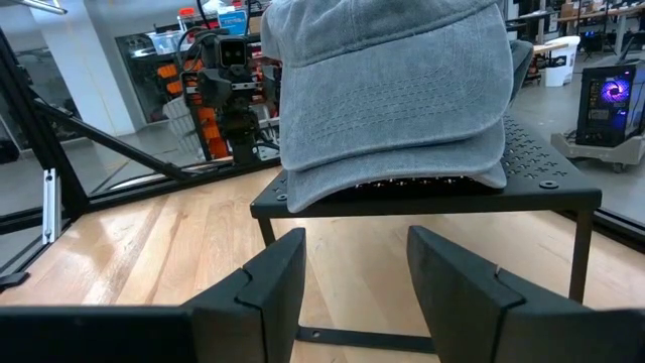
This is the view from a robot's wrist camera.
<question>Tell me how to nudge the arm so it's aiming right at the hat @ (397,66). Roughly is fine.</question>
<answer>1 inch to the right; 2 inches up</answer>
<question>How far is it, along the gripper's heading, from the fingertips to the hat @ (397,66)? Roughly is fine.</question>
<answer>4 inches</answer>
